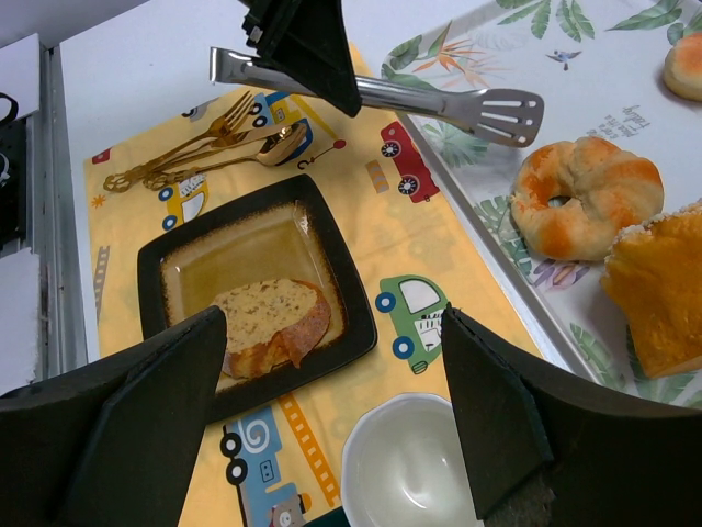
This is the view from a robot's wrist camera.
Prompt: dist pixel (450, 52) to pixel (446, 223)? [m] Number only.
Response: 0.221

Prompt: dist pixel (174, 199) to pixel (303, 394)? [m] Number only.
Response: 0.269

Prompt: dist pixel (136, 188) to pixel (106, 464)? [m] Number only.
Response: 0.490

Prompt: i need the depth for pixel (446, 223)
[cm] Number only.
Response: 39.6

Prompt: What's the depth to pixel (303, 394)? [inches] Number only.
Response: 14.1

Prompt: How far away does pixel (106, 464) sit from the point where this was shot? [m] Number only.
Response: 0.072

